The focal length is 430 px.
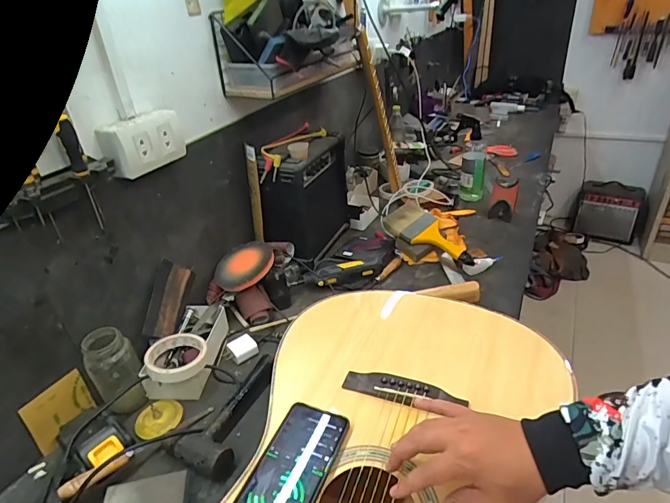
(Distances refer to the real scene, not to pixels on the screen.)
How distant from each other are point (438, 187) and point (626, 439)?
1044 millimetres

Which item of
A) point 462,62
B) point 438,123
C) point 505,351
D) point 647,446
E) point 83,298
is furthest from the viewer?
point 462,62

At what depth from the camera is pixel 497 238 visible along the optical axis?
1.053 meters

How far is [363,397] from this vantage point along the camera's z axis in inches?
20.83

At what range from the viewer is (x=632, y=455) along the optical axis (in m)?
0.345

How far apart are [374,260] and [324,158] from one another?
10.54 inches

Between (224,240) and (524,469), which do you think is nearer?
(524,469)

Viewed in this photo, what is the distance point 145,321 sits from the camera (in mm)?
723

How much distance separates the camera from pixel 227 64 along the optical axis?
84.6 centimetres

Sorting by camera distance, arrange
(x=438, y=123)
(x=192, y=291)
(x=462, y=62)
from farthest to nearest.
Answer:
(x=462, y=62) > (x=438, y=123) > (x=192, y=291)

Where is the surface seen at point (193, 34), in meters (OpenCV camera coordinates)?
(-0.254, -0.389, 0.763)

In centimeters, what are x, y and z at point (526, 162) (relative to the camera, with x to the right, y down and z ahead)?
(64.2, -29.9, 142.6)

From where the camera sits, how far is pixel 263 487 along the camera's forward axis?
1.440 feet

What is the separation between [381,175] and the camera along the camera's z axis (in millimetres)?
1427

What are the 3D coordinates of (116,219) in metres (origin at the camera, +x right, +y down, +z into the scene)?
(-0.349, -0.052, 0.681)

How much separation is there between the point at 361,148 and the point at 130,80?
0.893 metres

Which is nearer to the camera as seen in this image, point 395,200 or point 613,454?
point 613,454

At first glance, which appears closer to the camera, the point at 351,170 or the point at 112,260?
the point at 112,260

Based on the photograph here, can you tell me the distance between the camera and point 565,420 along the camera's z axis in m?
0.383

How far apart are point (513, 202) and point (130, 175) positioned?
88.9cm

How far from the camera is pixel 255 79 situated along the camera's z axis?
83.1 cm

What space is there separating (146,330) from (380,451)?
456 mm

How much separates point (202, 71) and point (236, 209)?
0.282 meters
